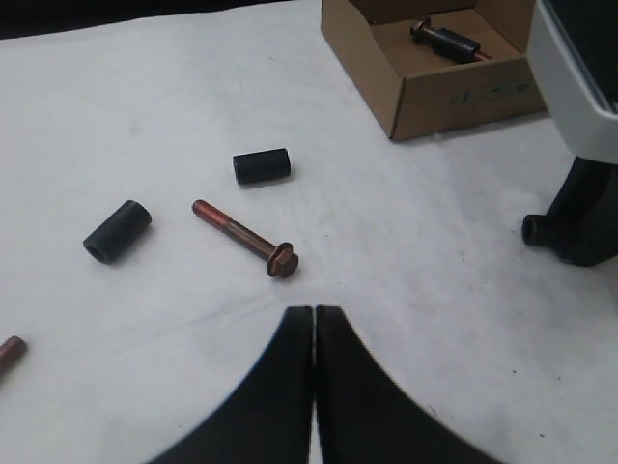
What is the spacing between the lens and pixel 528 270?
0.838 feet

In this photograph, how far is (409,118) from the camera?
11.83 inches

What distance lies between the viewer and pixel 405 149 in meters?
0.31

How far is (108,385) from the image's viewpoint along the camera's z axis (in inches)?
8.30

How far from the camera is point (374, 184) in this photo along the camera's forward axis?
0.956 ft

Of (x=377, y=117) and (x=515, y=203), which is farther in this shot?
(x=377, y=117)

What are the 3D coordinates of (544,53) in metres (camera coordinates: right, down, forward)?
(0.078, -0.053, 0.160)

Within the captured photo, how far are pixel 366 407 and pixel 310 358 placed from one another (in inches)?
0.85

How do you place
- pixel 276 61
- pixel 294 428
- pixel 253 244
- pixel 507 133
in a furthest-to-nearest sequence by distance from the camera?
pixel 276 61, pixel 507 133, pixel 253 244, pixel 294 428

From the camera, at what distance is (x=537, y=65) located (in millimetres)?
166

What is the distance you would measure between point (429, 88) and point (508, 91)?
0.06 meters

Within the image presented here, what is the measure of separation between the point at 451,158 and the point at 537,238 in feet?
0.25

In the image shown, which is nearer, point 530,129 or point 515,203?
point 515,203

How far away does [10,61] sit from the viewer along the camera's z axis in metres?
0.36

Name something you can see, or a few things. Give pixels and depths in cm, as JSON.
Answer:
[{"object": "white table", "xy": [146, 97], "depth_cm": 33.6}, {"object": "cardboard box", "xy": [463, 97], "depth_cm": 30.1}, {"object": "copper-coloured bolt", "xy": [246, 239], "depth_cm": 25.1}]

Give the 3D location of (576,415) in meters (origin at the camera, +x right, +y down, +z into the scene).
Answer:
(0.116, 0.088, 0.209)

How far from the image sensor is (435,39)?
0.37 metres

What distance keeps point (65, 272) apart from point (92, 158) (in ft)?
0.27
